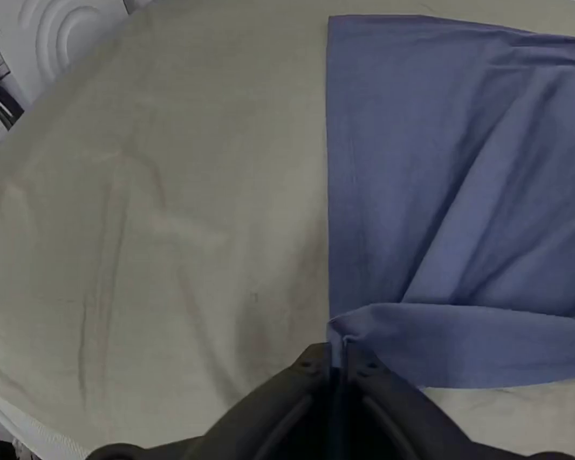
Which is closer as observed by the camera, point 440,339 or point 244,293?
point 440,339

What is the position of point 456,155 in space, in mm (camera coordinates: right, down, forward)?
(124, -56, 198)

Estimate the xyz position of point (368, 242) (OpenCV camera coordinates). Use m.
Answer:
(0.048, 0.008, 0.177)

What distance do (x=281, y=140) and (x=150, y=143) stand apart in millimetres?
133

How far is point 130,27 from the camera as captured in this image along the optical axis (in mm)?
607

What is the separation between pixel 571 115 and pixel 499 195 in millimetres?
159

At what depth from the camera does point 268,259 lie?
181mm

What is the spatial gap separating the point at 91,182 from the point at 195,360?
209mm

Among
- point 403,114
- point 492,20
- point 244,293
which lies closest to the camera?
point 244,293

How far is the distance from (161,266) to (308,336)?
108 millimetres

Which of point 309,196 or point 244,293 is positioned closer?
point 244,293

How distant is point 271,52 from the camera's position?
1.094ft

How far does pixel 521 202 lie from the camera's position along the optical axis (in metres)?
0.170

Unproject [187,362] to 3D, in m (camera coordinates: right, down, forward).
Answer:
(-0.058, 0.073, 0.157)

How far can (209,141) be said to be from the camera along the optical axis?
253 millimetres

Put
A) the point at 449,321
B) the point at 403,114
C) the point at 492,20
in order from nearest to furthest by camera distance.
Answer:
the point at 449,321 → the point at 403,114 → the point at 492,20

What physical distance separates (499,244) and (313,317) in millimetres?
126

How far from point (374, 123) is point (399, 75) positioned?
0.083m

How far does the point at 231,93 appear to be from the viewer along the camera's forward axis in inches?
11.46

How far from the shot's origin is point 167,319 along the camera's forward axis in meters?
0.174

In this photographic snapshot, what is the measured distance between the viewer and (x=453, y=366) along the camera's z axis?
13.6 cm

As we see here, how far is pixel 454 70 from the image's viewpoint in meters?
0.252
